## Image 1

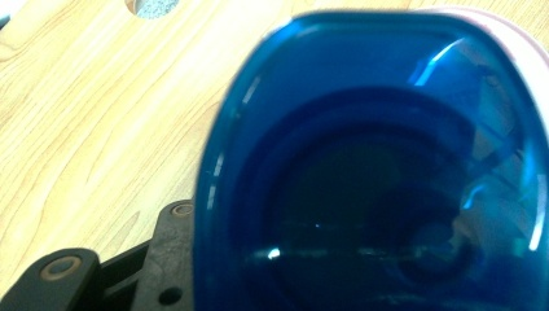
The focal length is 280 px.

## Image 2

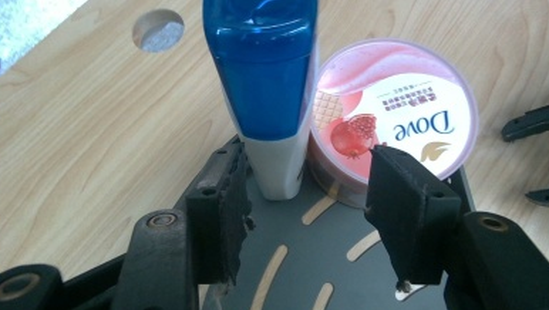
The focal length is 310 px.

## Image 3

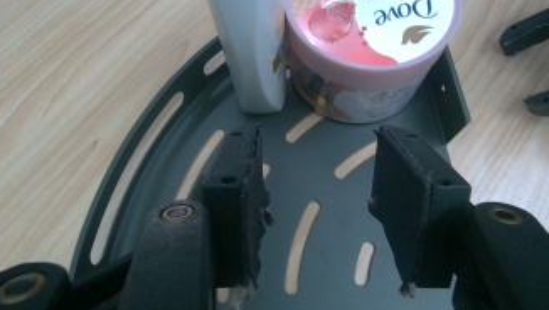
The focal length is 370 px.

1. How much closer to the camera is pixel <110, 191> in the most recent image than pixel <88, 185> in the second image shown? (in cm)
3.6 cm
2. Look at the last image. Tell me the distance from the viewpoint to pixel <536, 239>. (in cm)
~6.3 cm
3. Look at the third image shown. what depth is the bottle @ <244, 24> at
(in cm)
~15.0 cm
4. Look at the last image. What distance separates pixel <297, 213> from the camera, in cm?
~22.9 cm
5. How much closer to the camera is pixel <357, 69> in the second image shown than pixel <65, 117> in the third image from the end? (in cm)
3.2 cm
